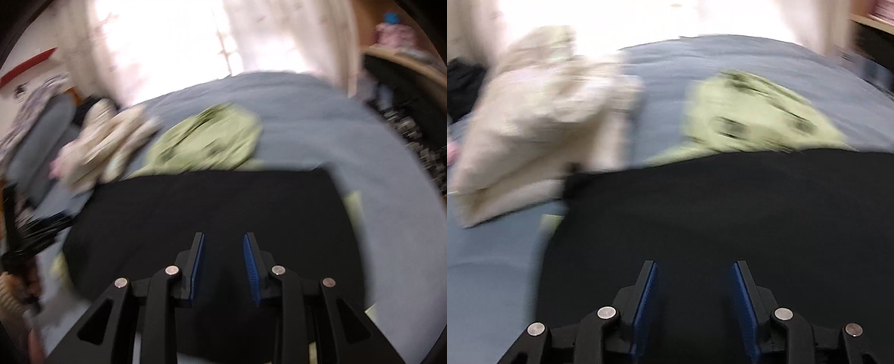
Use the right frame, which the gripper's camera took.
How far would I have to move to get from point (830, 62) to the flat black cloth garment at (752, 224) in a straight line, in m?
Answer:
0.903
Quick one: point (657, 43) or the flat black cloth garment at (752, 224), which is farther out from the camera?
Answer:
point (657, 43)
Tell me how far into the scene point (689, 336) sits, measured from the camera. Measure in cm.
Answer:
13.9
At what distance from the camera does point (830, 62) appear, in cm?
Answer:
70.1
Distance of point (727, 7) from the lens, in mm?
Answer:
916
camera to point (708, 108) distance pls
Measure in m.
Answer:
0.361
